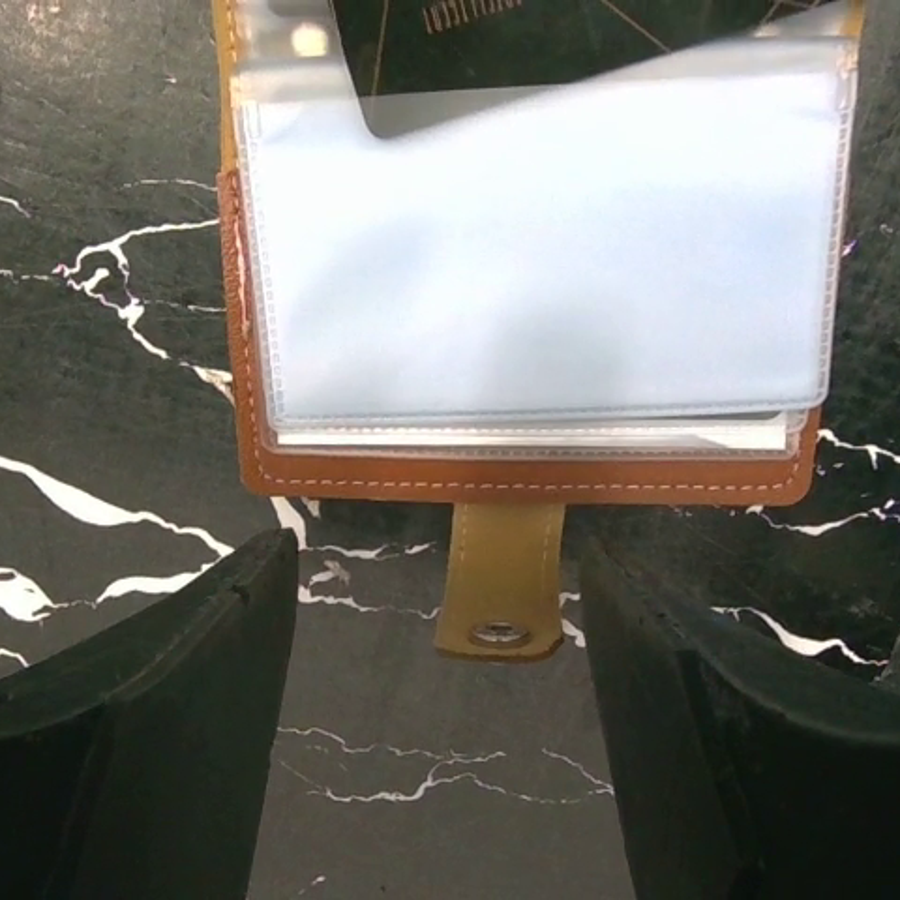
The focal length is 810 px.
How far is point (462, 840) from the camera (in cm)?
18.8
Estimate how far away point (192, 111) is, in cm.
13.9
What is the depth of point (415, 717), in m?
0.177
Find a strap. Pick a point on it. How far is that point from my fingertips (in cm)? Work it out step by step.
Where the fingertips would meet: pixel (433, 554), depth ≈ 14.9 cm
Strap: pixel (503, 582), depth ≈ 14.4 cm
Ahead = object depth - fingertip depth = 14.4 - 14.9 = -0.5 cm
Right of the fingertips ≈ 1.2 cm
Down from the fingertips ≈ 0.4 cm
Straight-line distance = √(ahead² + right² + down²) = √((-0.5)² + 1.2² + 0.4²) = 1.4 cm
